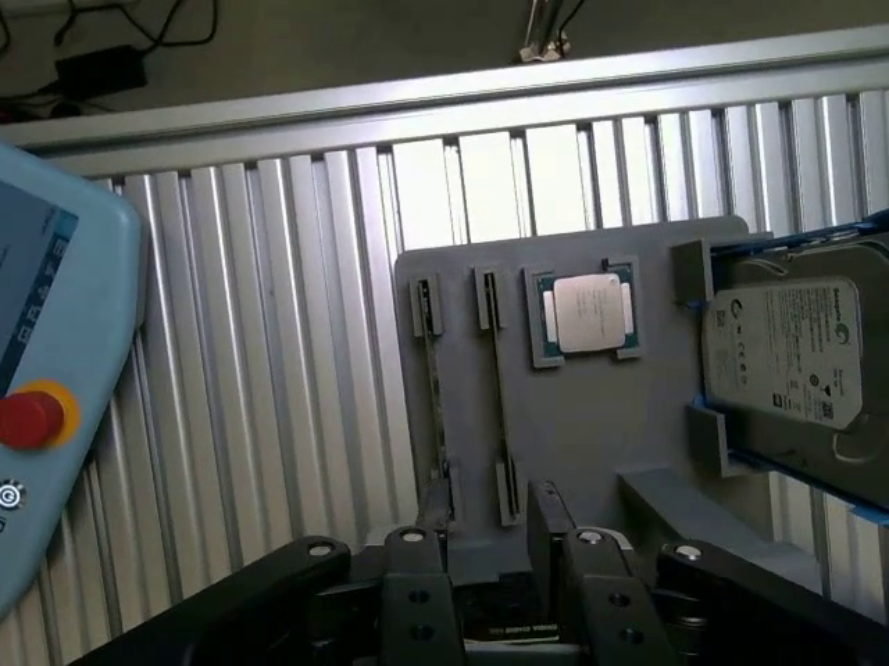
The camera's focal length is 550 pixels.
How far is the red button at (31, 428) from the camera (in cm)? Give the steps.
Real span: about 2.8 cm
Edge pixels: (31, 393), (31, 448)
Span in the image = 448 - 393 = 55 px
Depth = focal length * real span / span in the image = 550 * 2.8 / 55 = 28.0 cm
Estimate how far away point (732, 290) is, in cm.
27.5
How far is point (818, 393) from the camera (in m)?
0.221
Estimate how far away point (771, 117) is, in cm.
32.2
